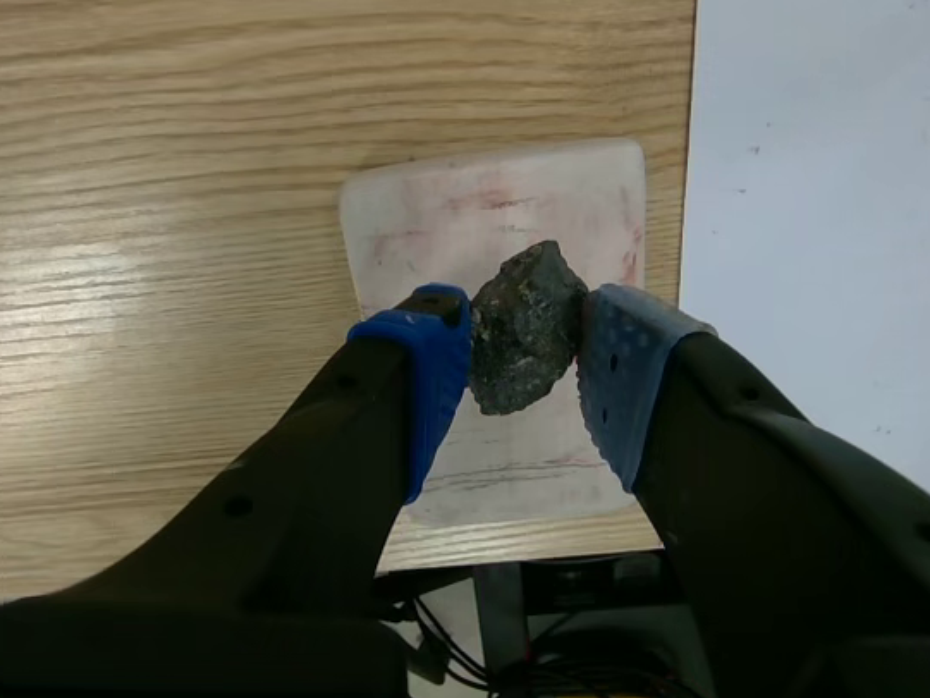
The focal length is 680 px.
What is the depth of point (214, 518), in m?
0.07
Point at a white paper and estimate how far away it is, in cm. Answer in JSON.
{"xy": [839, 217], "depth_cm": 14.8}
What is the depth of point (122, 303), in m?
0.15
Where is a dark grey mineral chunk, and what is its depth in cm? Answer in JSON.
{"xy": [525, 312], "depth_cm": 13.2}
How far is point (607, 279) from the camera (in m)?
0.14
